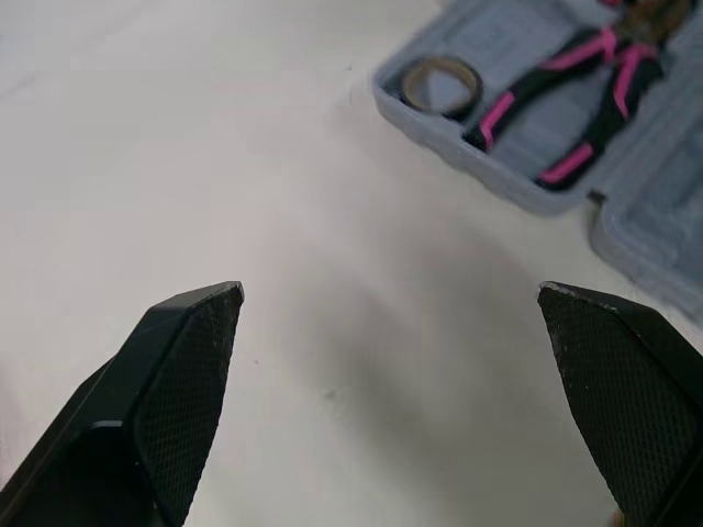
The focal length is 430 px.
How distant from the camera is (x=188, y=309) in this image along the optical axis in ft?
0.24

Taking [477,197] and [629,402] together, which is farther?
[477,197]

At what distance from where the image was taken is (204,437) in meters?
0.07

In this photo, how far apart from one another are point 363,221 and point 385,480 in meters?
0.11

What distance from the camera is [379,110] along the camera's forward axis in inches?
9.11

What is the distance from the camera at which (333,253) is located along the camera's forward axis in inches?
7.97

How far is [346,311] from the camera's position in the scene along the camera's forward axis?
0.19 metres

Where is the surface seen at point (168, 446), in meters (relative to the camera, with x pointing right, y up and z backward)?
(-0.027, -0.027, -0.062)

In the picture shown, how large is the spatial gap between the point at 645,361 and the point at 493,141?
165 mm

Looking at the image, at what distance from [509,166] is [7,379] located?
0.840 ft

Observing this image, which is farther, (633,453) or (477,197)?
(477,197)

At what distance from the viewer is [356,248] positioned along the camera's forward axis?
202 millimetres

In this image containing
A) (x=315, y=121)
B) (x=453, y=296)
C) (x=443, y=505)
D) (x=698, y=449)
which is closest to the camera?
(x=698, y=449)

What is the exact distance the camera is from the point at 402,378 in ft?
0.57

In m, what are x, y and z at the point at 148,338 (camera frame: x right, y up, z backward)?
(-0.032, -0.012, -0.066)

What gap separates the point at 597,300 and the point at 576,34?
0.696 ft

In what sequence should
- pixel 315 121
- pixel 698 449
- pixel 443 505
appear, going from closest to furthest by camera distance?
pixel 698 449
pixel 443 505
pixel 315 121

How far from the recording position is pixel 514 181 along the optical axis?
0.19 meters

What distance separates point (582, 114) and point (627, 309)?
0.18 meters

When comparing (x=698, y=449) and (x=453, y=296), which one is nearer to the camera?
(x=698, y=449)

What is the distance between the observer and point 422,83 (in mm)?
229

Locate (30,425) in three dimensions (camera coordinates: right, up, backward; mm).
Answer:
(-141, -71, -183)
